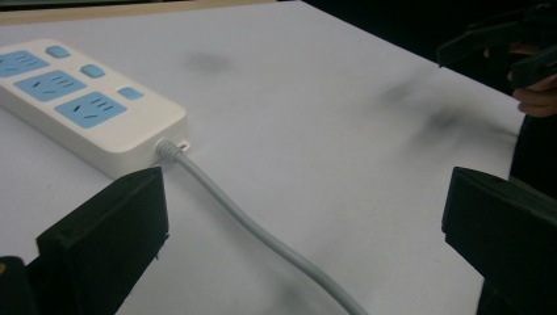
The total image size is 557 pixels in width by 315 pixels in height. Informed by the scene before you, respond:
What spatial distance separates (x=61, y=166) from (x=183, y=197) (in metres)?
0.087

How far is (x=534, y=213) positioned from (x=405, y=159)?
24.7cm

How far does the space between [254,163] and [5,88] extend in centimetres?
18.5

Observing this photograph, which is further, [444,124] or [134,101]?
[444,124]

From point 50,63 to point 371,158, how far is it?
29.5 centimetres

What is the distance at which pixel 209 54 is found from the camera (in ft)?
1.201

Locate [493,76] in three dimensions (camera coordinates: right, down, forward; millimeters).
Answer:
(402, -152, 530)

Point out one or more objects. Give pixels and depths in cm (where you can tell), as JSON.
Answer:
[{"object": "power strip", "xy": [79, 104], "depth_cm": 20.4}, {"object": "cord", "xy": [263, 236]}]

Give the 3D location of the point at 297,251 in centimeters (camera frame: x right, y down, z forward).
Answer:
(1.3, 6.2, 18.9)

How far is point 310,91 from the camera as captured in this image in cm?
35.5

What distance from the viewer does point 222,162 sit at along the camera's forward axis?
0.235 meters

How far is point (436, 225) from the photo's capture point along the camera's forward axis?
23.7 centimetres

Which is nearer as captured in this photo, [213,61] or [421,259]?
[421,259]

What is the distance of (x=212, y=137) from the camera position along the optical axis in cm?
25.4

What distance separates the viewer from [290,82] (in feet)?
1.185

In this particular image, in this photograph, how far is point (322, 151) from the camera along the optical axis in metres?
0.275

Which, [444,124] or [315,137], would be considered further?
[444,124]

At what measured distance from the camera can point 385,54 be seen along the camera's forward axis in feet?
1.670
